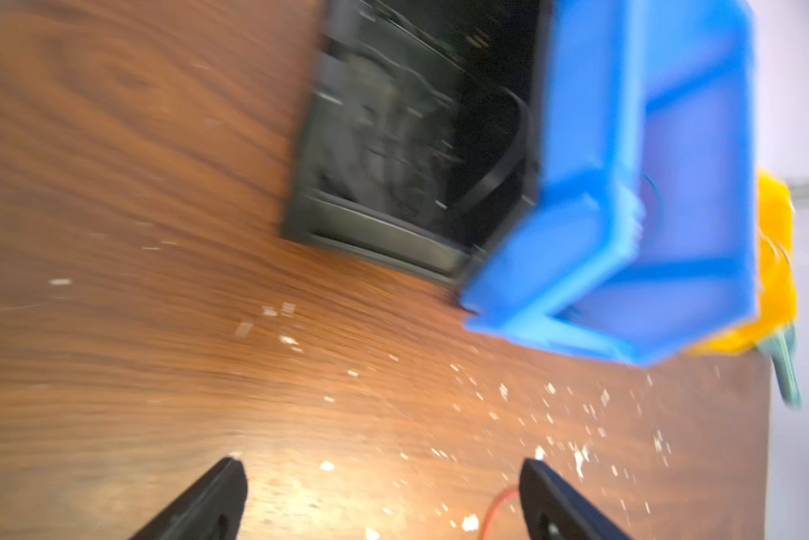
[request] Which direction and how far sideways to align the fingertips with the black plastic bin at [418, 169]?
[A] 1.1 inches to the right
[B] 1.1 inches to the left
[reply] [A]
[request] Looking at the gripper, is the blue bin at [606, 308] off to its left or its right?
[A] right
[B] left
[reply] [A]
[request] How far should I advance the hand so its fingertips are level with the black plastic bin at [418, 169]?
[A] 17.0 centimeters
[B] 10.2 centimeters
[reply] [A]
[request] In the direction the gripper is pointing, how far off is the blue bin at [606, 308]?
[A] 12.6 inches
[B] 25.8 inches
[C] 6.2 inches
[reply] [C]
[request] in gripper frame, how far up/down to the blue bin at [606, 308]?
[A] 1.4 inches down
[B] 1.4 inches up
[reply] [A]
